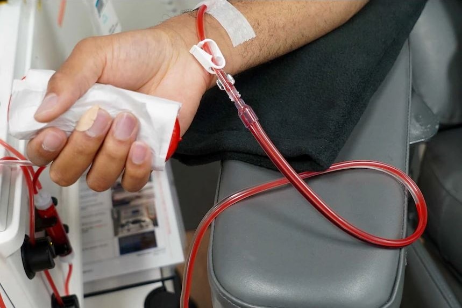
Grasp planning: width of the plastic tube connector located at [56, 228]? -> 0.015 m
I'd like to know the distance between the red tube located at [296, 184] and the white tube clamp located at [208, 57]. -> 0.130 m
Need to know how long the plastic tube connector located at [56, 228] is before moving on. -> 0.059 m
